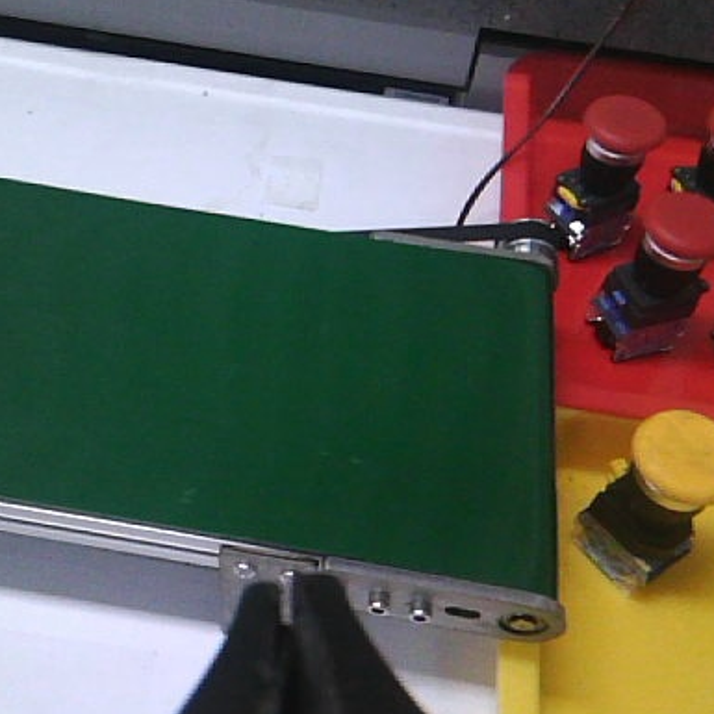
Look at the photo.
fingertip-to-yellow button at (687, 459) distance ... 9.4 in
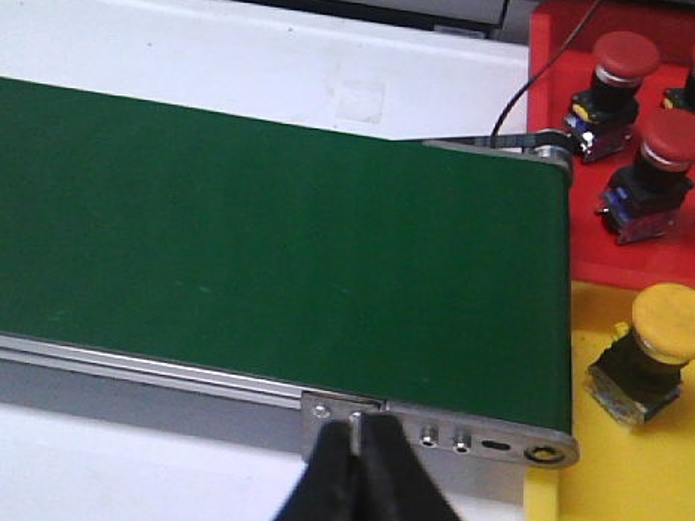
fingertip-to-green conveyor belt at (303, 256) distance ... 8.9 in
